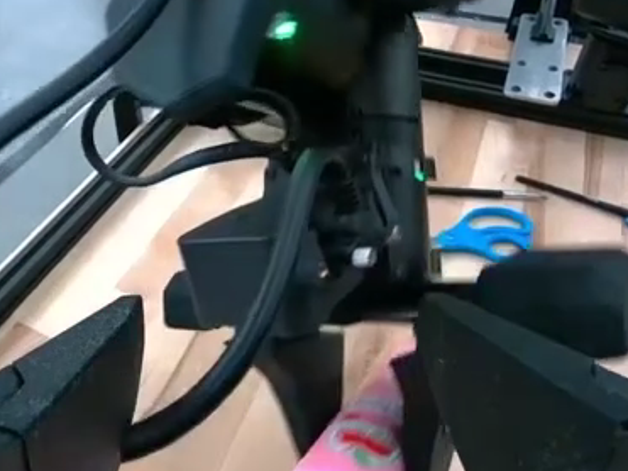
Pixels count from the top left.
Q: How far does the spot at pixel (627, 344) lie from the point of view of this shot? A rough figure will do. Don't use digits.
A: One hundred fifty-six millimetres.
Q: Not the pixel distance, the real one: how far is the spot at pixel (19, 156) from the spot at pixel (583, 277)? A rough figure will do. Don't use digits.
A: Two thousand thirty-four millimetres.
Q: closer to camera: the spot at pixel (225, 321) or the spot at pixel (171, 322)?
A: The spot at pixel (225, 321).
